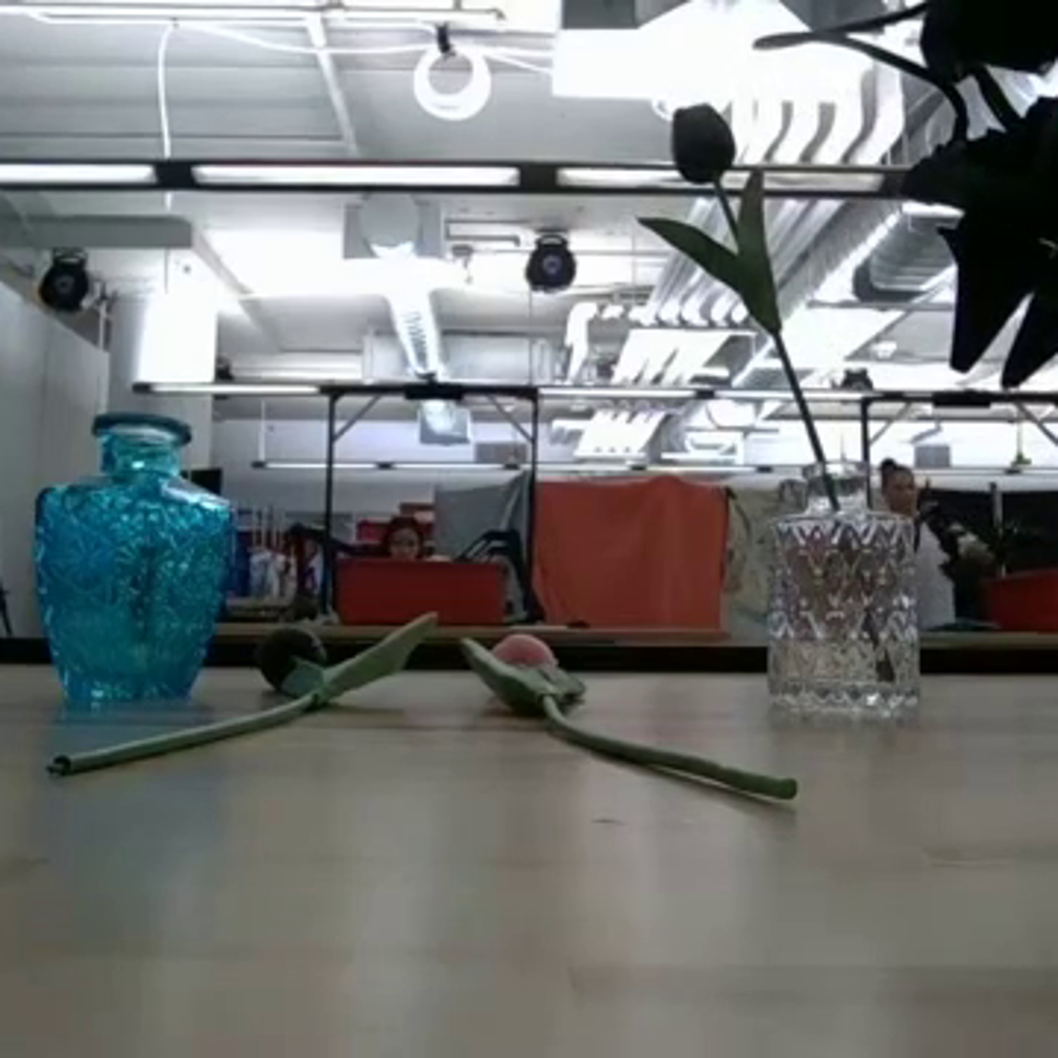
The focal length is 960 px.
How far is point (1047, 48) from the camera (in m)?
0.508
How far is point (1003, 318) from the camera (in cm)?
51.8
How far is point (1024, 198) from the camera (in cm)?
47.1
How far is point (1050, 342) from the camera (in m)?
0.544
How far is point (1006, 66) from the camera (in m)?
0.521
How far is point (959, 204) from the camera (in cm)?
47.0
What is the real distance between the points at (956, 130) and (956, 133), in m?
0.002
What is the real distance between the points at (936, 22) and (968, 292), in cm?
14.8
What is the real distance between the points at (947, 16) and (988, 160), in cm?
8.0
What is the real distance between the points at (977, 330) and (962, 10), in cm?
17.0
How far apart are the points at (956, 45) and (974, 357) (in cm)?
17.1
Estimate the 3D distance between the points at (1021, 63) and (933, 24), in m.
0.052
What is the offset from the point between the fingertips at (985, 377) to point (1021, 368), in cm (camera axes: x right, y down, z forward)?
2.1, -0.5, 0.0
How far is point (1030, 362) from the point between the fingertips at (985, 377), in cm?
2.5
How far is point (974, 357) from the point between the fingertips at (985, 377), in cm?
2.9
